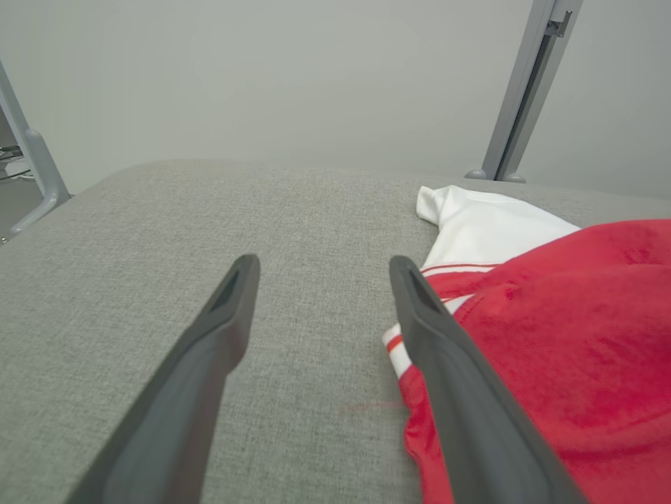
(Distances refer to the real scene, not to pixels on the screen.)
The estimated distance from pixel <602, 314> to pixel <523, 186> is 24.8 centimetres.
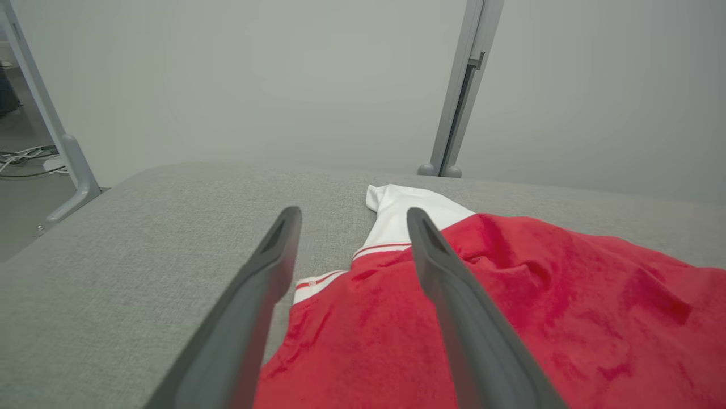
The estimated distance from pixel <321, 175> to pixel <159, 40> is 55.2 centimetres.
